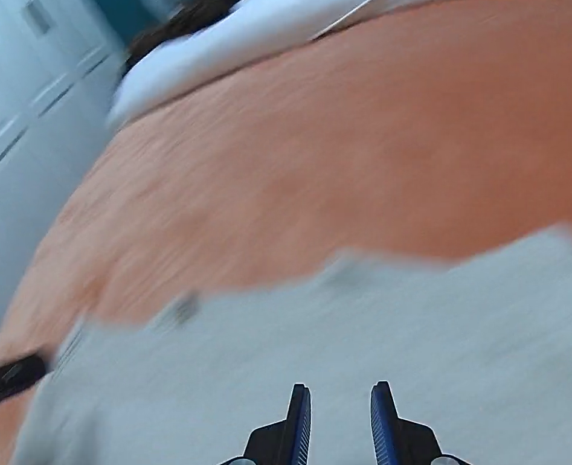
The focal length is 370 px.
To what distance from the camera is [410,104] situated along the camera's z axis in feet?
1.343

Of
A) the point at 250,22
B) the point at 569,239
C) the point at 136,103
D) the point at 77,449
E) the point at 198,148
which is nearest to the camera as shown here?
the point at 569,239

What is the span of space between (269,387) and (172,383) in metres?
0.088

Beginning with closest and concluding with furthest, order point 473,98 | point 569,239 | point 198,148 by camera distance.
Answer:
point 569,239 → point 473,98 → point 198,148

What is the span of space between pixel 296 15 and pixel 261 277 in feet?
2.421

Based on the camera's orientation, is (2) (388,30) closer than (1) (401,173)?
No

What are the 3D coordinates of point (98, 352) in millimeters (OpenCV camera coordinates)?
(-192, 110, 331)

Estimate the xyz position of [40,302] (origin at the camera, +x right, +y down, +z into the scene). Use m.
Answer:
(-0.407, 0.090, 0.514)

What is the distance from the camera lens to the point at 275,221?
1.161 ft

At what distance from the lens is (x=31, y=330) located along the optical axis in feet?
1.540

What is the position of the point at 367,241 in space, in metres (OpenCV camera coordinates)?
(0.062, 0.007, 0.285)

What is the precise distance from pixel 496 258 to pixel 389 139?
0.199 m

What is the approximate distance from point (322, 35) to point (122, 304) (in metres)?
0.742

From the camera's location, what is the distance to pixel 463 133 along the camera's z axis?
0.332 meters

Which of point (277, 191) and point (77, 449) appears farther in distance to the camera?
point (277, 191)

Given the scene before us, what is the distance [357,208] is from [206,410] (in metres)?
0.201

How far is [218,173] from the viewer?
19.13 inches

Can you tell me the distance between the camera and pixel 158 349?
11.51 inches

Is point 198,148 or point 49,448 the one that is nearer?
point 49,448

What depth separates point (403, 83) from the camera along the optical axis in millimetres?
459

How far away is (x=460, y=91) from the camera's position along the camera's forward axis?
39.3cm

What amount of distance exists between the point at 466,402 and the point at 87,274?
1.618ft

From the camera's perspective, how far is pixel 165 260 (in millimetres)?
400
